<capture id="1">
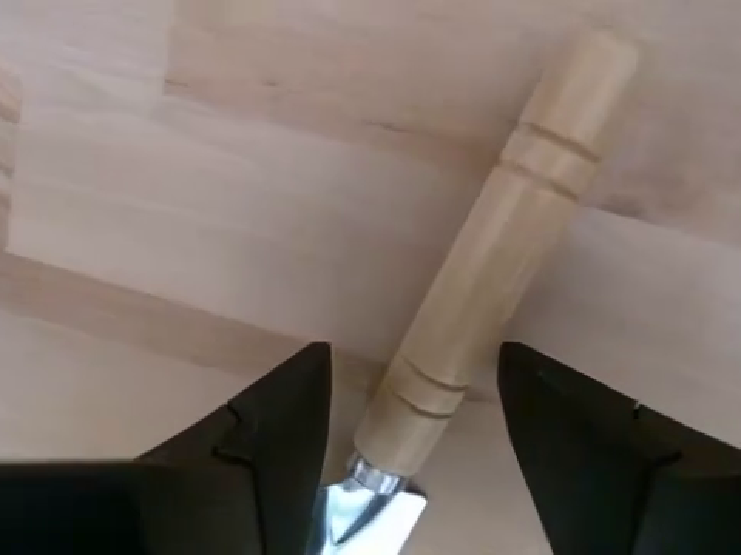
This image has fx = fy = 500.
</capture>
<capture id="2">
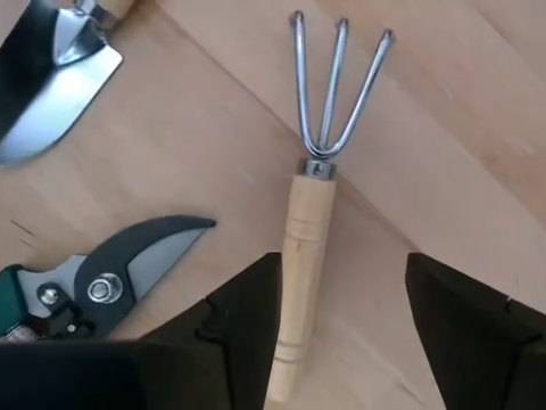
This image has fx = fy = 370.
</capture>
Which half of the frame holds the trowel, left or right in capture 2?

Left.

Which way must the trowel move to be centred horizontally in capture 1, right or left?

Left.

